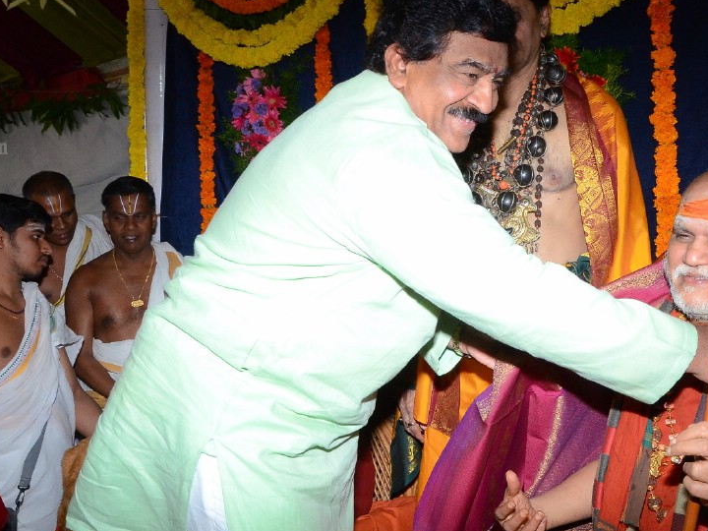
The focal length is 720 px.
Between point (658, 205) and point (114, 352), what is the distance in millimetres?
3337

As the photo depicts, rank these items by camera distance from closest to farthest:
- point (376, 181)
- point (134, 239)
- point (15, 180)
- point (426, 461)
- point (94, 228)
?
point (376, 181) → point (426, 461) → point (134, 239) → point (94, 228) → point (15, 180)

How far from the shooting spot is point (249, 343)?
1658mm

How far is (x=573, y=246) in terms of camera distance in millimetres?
2740

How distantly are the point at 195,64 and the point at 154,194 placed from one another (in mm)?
1042

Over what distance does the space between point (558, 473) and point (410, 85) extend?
139cm

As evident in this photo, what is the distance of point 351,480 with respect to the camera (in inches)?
76.4

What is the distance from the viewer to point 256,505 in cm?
168

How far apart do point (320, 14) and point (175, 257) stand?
1931mm

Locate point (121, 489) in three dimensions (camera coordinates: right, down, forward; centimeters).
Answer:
(-59, 58, 194)

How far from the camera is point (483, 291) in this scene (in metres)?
1.44

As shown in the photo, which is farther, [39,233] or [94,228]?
[94,228]

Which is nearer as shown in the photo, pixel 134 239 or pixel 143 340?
pixel 143 340

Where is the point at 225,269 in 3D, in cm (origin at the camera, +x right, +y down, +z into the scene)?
(-29, 1, 173)

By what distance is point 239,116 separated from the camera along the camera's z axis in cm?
554

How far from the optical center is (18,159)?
805cm

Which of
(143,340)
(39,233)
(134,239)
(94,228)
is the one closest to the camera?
(143,340)

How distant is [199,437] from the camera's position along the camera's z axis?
1699mm

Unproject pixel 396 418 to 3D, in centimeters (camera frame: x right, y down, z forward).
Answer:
(19, 68, 320)

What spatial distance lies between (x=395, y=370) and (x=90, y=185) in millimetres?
6522

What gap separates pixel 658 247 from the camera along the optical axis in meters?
3.68

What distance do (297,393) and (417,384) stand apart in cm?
121

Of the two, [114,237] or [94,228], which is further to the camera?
[94,228]
